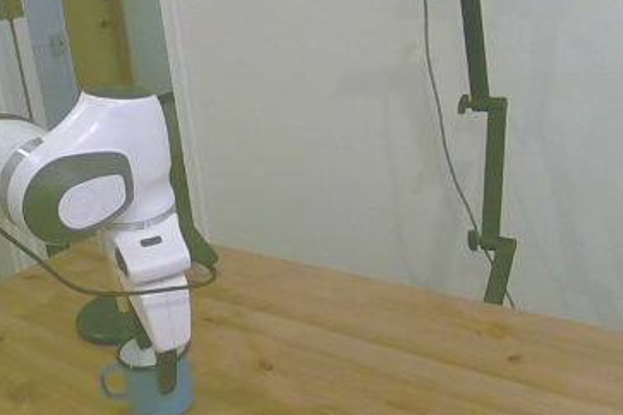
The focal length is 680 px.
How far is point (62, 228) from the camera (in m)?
0.60
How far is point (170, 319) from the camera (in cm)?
66.2
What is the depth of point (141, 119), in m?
0.65
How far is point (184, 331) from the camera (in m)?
0.67
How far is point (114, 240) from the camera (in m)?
0.68
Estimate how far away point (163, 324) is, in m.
0.66
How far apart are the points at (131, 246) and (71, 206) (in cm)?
9.4
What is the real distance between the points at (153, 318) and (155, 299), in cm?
1.8
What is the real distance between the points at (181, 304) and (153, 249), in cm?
6.0
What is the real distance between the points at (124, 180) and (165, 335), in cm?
16.1
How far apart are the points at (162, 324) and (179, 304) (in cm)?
2.6
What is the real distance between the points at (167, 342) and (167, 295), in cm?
4.8
